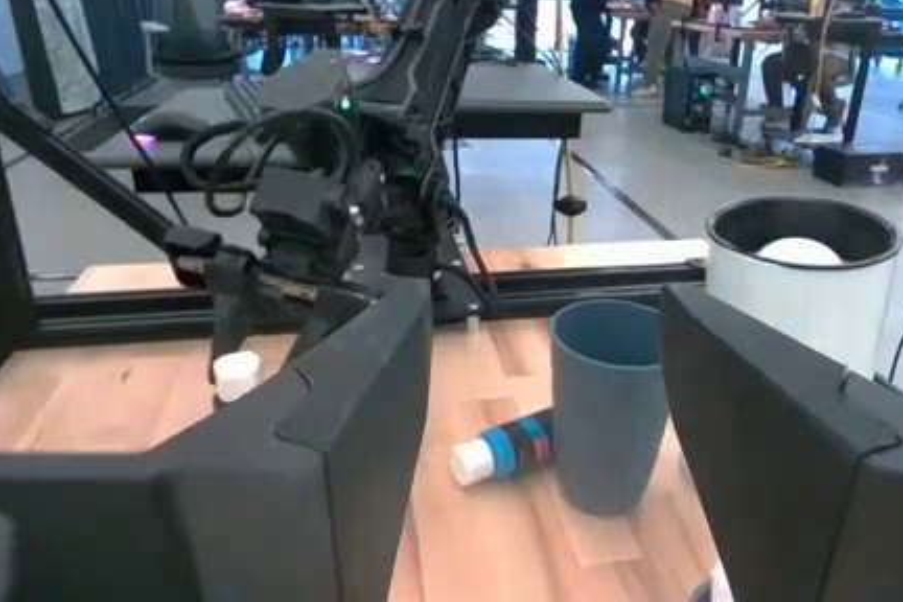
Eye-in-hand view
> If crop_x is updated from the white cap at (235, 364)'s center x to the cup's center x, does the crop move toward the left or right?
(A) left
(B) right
(B)
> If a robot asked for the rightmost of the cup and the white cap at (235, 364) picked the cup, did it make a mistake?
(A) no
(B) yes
(A)
